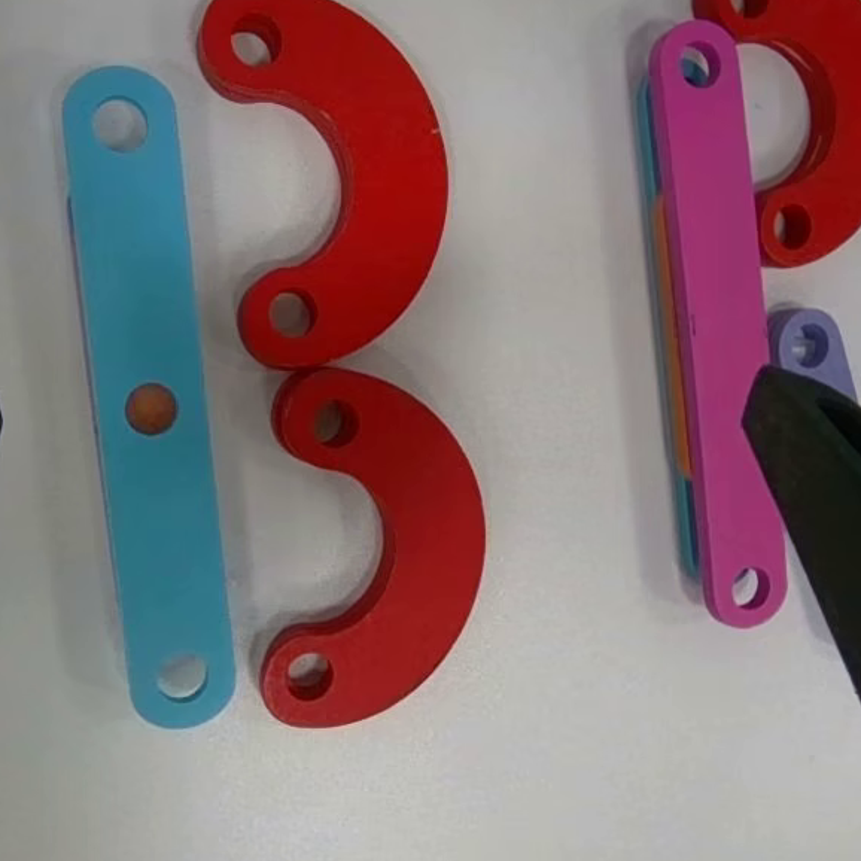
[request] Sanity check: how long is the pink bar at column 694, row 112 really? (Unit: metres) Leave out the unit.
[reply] 0.130
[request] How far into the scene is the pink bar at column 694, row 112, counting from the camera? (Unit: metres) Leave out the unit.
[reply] 0.199
